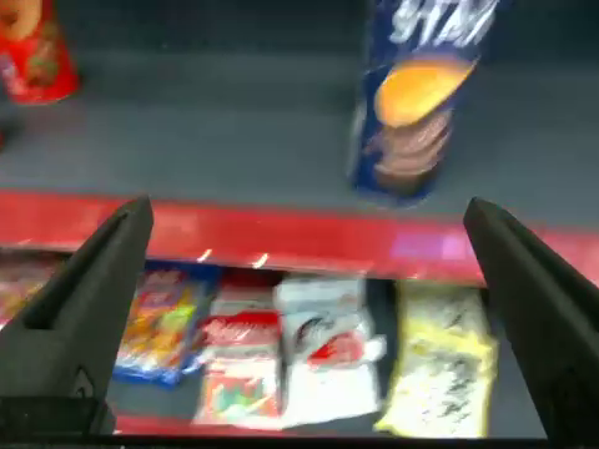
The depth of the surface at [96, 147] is 33.9 centimetres.
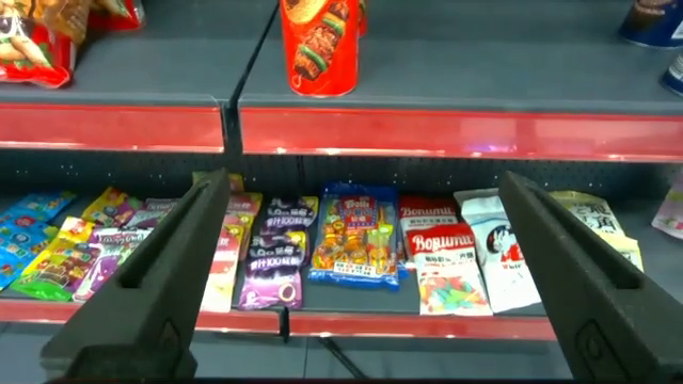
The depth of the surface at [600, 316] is 8.0 centimetres.
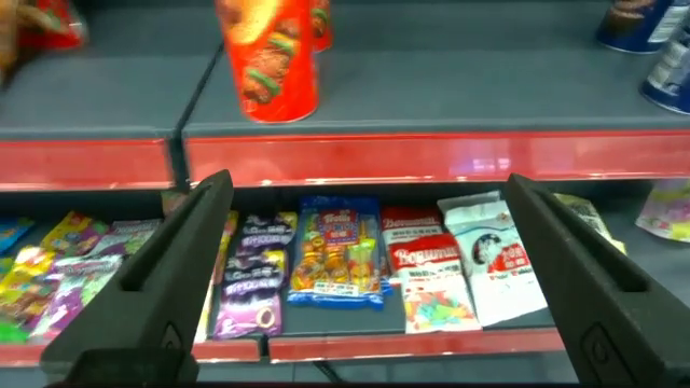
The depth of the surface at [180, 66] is 36.8 centimetres.
